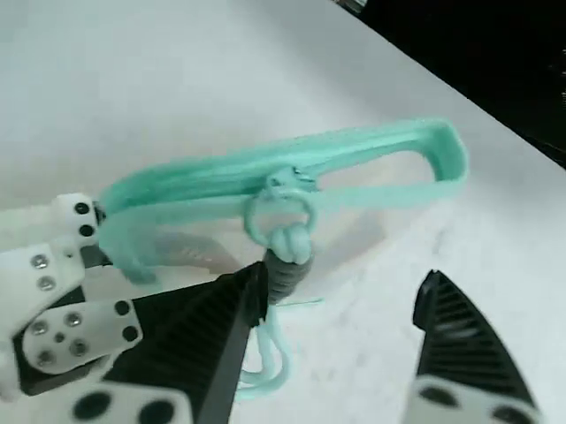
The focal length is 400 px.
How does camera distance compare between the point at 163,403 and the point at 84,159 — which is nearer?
the point at 163,403

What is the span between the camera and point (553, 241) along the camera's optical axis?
1.290 feet

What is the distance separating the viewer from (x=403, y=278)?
351 mm

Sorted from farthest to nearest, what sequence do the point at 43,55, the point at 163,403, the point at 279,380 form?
1. the point at 43,55
2. the point at 279,380
3. the point at 163,403

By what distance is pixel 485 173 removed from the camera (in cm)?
42.0

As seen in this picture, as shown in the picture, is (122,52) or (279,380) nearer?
(279,380)

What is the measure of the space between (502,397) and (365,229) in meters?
0.29

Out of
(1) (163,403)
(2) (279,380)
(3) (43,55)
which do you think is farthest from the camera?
(3) (43,55)

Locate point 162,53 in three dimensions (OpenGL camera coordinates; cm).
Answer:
(-14.2, 17.4, -43.7)

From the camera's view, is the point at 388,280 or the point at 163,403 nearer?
the point at 163,403

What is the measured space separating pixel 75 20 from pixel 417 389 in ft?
1.69

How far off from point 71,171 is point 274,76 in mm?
228

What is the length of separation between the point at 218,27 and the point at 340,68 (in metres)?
0.15

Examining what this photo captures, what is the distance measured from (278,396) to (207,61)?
345mm

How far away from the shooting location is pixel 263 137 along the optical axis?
0.40m

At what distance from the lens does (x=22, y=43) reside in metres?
0.42

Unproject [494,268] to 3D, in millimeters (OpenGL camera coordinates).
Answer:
(186, -51, -370)

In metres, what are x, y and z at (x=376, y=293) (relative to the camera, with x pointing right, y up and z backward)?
(0.071, -0.070, -0.341)

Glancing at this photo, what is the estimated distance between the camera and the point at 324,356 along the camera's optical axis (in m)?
0.31

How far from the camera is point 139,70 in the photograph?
421 mm

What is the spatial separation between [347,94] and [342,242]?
0.597 feet

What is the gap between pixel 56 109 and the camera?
0.38 m

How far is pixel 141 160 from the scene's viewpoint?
0.37m
